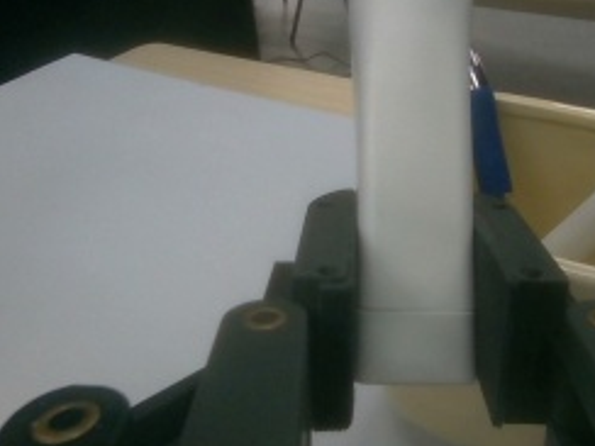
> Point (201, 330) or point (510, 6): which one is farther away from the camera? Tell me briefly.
Point (510, 6) is farther.
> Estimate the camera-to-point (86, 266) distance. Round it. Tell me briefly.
32 centimeters, roughly.
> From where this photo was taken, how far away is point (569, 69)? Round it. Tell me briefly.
Point (569, 69) sits about 182 centimeters away.
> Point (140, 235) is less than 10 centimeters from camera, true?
nope
